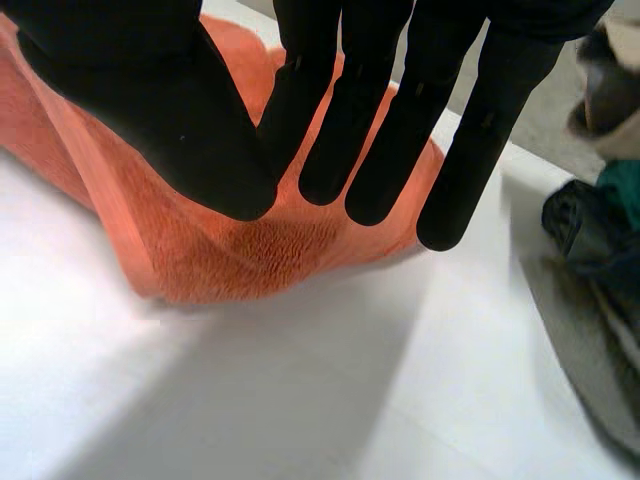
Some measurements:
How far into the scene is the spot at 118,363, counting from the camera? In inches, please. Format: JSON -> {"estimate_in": 5}
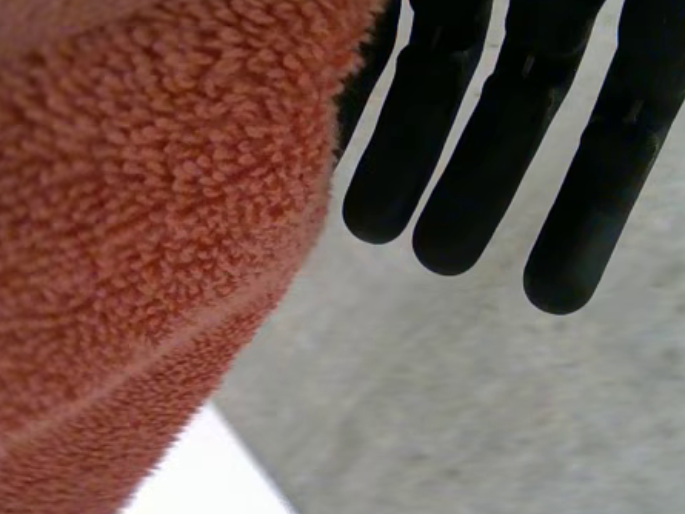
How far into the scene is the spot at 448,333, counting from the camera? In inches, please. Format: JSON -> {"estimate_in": 26}
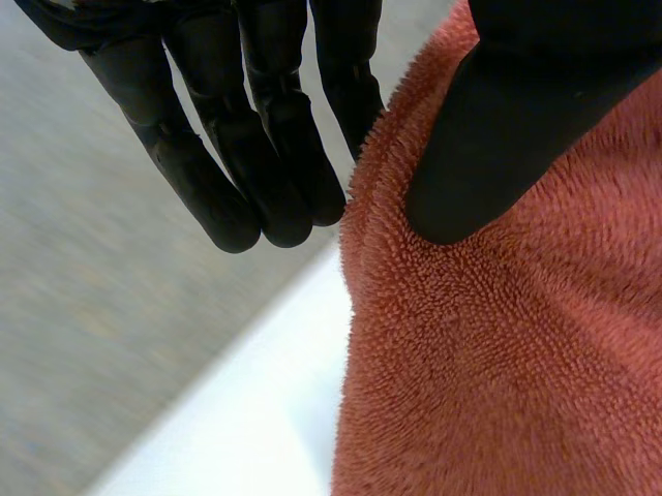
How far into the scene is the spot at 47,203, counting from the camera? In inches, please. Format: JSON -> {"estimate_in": 18}
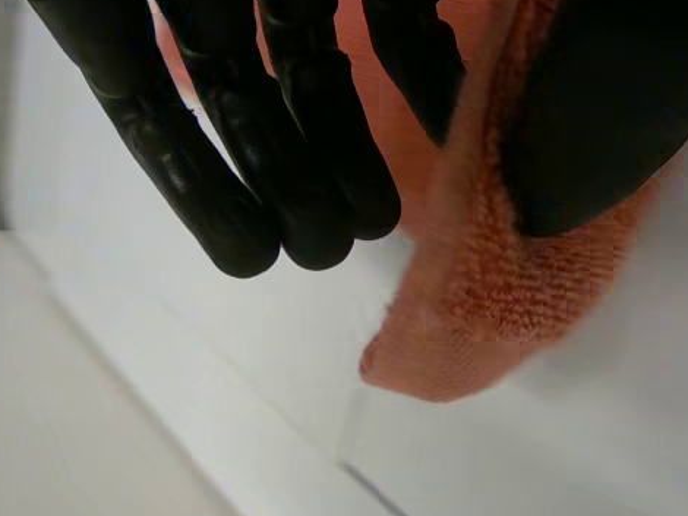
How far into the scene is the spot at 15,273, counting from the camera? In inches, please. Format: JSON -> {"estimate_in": 22}
